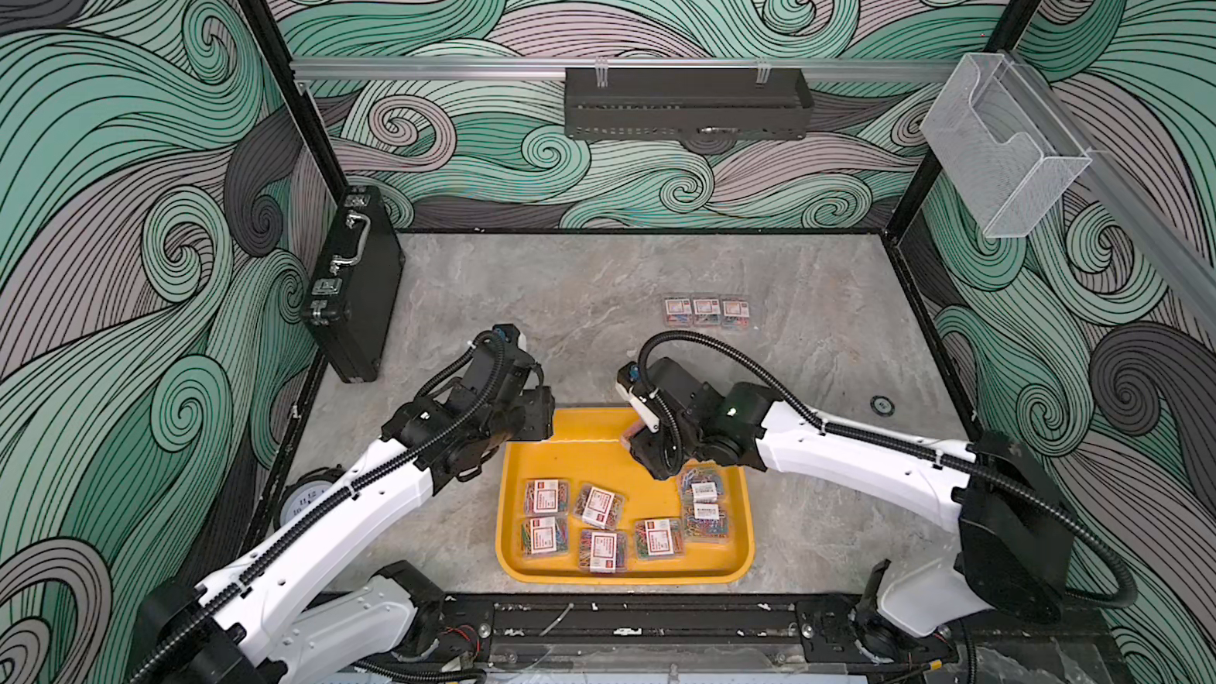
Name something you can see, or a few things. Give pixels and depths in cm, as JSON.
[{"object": "paper clip box five", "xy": [601, 507], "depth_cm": 82.7}, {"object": "paper clip box four", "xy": [542, 497], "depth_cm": 84.1}, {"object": "paper clip box three", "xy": [707, 311], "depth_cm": 107.1}, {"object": "black briefcase with metal handle", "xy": [347, 308], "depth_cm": 86.4}, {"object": "paper clip box ten", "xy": [703, 522], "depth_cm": 82.2}, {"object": "paper clip box eight", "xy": [656, 537], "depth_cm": 80.6}]
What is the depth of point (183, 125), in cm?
75.6
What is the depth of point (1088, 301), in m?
0.788
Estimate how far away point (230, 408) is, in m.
0.855
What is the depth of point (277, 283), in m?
0.975
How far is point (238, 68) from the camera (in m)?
0.873
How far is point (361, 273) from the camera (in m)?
0.900
